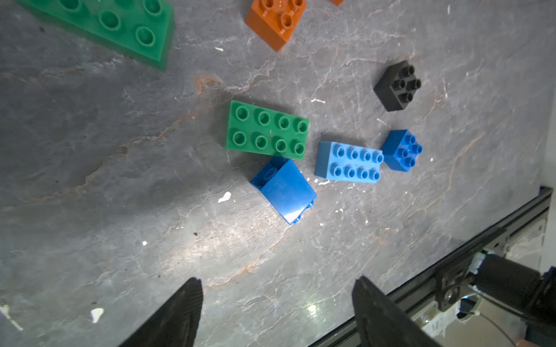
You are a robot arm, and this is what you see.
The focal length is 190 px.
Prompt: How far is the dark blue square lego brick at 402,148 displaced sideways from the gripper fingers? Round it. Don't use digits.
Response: Right five inches

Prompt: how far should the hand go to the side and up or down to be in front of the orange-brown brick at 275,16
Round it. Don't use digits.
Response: Left zero inches and up five inches

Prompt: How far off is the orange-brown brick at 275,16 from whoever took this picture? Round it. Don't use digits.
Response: Five inches

